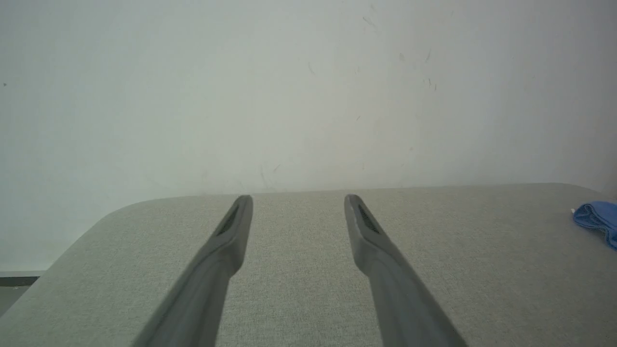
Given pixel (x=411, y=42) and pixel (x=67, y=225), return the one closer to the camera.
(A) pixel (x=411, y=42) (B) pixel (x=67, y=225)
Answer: A
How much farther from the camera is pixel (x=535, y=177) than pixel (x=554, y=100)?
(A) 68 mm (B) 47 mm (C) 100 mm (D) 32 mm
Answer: C
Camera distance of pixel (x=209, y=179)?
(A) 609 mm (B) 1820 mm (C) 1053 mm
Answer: A
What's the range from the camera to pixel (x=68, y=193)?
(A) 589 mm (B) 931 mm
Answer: A
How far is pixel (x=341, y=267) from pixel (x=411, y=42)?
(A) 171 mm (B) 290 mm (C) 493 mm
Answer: C
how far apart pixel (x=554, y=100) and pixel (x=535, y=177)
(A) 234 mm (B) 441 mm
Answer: A
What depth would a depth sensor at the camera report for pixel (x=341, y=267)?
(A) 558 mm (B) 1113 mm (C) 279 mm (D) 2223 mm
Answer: C
